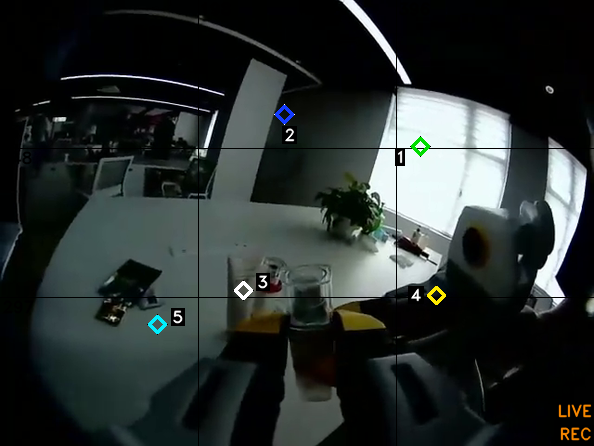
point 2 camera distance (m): 3.62
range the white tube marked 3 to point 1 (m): 2.62
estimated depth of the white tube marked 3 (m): 0.29
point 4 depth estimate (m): 0.11
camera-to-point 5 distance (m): 0.26
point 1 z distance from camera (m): 2.03
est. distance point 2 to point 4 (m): 4.21
